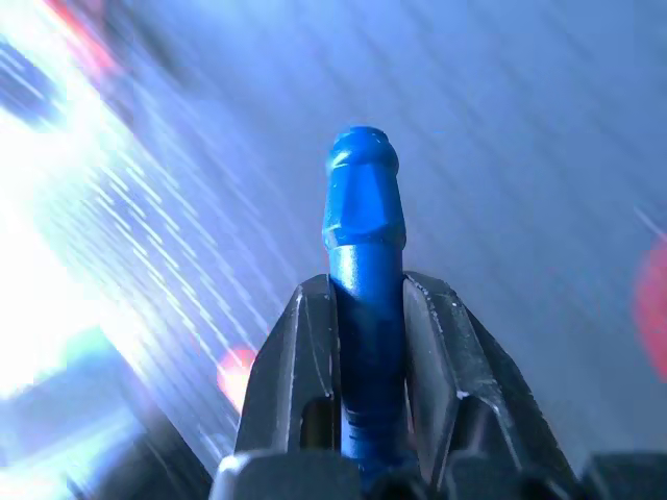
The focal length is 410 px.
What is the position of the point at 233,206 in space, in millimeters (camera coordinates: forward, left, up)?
(322, 77, 35)

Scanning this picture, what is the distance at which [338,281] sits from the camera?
0.095 meters

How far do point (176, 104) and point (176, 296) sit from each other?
174 millimetres

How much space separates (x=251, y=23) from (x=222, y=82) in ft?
0.147

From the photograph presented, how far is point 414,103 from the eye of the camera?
0.807 ft

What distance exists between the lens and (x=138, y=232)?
14.58 inches

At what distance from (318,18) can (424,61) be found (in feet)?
0.234

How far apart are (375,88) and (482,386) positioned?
22.5 centimetres

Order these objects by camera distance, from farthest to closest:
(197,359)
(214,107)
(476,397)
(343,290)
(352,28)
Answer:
(197,359) > (214,107) > (352,28) > (343,290) > (476,397)

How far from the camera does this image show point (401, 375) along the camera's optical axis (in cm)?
9.0

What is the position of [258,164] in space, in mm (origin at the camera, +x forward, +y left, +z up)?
(302, 54, 64)

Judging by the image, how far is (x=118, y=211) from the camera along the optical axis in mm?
370

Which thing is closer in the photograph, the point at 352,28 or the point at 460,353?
the point at 460,353

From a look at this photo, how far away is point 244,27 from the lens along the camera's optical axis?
10.46 inches

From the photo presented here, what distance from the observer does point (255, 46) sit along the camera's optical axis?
268 millimetres

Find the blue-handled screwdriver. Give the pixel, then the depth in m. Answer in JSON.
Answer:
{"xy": [362, 224], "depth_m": 0.093}

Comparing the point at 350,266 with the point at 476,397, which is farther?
the point at 350,266

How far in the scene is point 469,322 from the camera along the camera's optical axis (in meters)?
0.076
